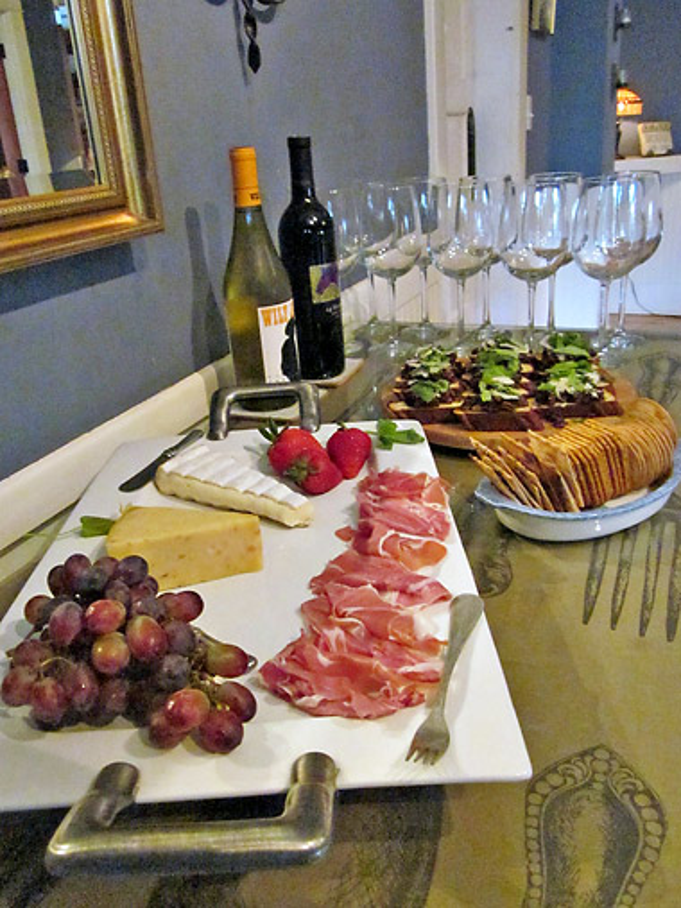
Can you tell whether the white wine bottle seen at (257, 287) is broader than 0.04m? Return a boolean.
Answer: true
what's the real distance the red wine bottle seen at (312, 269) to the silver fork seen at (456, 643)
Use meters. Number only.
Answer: 0.65
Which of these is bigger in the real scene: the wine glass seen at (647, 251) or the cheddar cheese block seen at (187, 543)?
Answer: wine glass
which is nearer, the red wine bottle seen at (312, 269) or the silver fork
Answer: silver fork
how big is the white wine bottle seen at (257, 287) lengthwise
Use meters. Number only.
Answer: 0.27
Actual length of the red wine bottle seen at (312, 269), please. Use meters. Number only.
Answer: 0.29
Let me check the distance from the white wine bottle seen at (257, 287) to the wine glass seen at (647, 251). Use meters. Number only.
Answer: 0.48
